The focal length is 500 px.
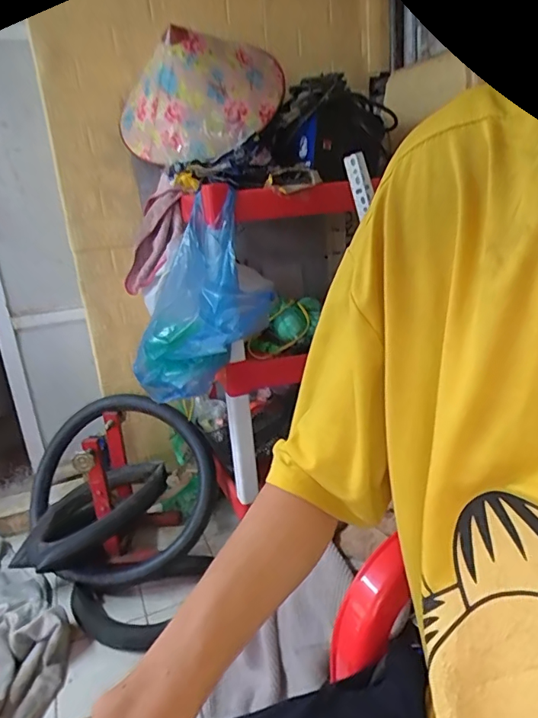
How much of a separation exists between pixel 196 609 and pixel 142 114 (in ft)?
3.619

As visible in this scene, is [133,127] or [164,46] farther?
[133,127]

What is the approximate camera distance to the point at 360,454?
1.160ft

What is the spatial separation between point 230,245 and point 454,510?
0.767 m

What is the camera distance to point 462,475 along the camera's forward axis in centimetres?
26.6

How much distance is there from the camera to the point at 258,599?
0.337 meters

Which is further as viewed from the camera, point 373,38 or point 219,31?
point 373,38

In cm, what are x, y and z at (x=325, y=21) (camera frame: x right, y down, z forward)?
(16.2, -97.7, 143.5)

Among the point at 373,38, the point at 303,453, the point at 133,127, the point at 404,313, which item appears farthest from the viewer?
the point at 373,38

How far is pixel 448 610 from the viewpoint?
0.284 metres

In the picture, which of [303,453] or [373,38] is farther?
[373,38]

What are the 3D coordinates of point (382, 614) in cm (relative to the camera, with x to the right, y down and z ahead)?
(11.3, 25.5, 49.5)

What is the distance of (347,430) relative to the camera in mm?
362

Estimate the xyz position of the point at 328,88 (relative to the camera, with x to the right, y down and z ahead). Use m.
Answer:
(0.126, -0.577, 1.059)

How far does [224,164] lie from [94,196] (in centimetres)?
47.2

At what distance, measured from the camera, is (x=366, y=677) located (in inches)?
18.24

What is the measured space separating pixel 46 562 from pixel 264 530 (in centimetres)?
102.3

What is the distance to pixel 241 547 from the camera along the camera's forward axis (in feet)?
1.189

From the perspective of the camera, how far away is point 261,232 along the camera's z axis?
5.258 ft

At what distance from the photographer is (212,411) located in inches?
56.57

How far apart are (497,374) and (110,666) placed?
3.927 ft

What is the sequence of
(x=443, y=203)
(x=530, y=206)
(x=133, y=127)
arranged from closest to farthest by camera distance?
(x=530, y=206) → (x=443, y=203) → (x=133, y=127)

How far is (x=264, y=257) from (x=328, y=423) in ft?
4.204
